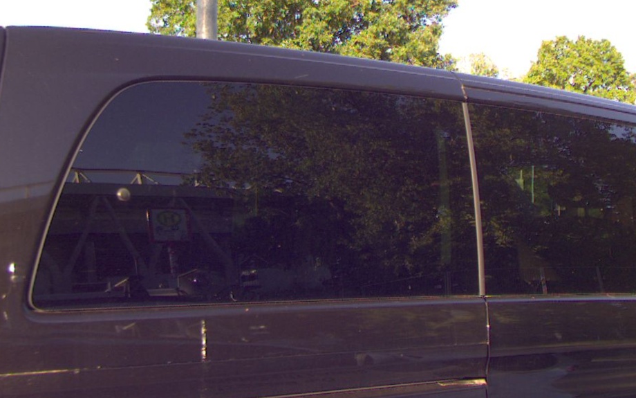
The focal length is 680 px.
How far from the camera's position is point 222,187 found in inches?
60.1

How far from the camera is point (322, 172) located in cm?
173

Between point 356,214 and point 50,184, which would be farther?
point 356,214

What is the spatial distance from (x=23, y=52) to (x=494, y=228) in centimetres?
125

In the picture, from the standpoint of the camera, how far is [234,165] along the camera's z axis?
5.12 feet

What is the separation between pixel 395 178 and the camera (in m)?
1.67

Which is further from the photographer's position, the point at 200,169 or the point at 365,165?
the point at 365,165

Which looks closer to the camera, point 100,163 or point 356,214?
point 100,163

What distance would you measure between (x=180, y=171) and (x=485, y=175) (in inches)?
36.9

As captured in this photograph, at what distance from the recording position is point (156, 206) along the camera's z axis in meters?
1.36

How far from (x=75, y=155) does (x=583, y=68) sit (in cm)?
8178

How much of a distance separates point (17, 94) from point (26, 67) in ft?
0.27

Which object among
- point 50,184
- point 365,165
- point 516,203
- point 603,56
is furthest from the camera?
point 603,56

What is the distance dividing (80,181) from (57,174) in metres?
0.11

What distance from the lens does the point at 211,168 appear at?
1506 mm

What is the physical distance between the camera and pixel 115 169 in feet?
4.49

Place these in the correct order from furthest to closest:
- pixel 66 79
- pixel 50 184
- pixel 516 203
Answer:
1. pixel 516 203
2. pixel 66 79
3. pixel 50 184

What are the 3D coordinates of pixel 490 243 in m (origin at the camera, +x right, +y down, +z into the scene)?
(0.48, 0.12, 1.95)

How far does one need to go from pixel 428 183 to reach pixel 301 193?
35 centimetres

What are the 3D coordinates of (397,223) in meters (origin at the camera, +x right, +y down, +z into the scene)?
(0.21, 0.06, 1.80)

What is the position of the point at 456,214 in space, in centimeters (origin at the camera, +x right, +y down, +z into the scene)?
(39, 4, 195)

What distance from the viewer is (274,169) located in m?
1.61

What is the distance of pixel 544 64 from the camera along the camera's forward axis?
7944 centimetres
